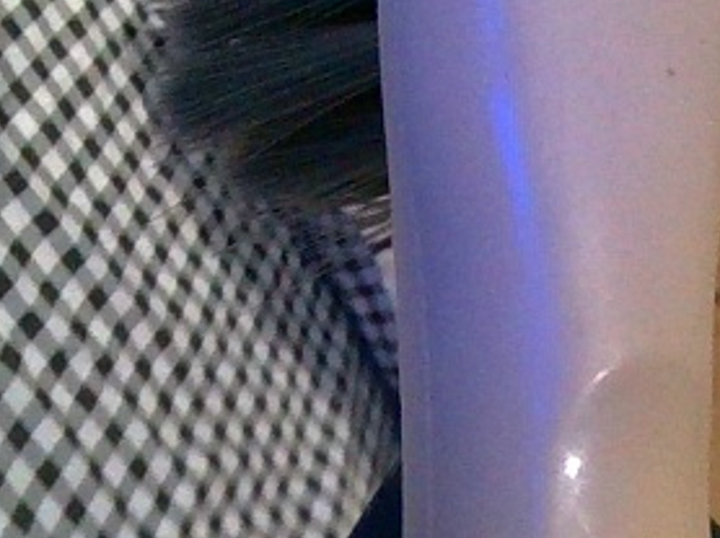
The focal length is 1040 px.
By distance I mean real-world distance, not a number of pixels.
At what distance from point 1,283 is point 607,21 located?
379mm

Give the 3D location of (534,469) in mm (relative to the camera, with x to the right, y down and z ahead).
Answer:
(12, 13, 68)

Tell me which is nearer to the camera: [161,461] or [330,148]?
[330,148]

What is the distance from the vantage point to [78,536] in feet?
1.381

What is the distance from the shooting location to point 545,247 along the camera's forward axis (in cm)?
7.0

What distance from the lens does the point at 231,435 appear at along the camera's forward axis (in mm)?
550

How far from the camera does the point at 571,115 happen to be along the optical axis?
0.071 meters

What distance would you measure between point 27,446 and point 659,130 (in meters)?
0.374

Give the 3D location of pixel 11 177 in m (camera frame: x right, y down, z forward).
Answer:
(-0.143, -0.038, 0.435)

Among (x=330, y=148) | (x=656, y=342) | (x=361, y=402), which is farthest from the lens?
(x=361, y=402)

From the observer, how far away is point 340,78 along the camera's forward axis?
4.01 inches

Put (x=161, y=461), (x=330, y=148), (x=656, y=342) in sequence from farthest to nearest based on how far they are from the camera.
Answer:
(x=161, y=461) → (x=330, y=148) → (x=656, y=342)

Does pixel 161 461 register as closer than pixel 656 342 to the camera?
No

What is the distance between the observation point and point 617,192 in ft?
0.232

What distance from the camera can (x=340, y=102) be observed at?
102 millimetres

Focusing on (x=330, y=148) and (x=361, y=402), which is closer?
(x=330, y=148)

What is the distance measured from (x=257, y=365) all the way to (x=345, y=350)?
12.8 cm

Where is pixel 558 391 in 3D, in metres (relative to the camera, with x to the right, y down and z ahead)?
(0.013, 0.008, 0.068)

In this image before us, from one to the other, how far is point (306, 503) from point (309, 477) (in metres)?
0.016

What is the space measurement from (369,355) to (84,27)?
32.2 cm

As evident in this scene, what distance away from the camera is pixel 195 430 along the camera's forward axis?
1.694 ft

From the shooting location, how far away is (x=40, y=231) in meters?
0.444
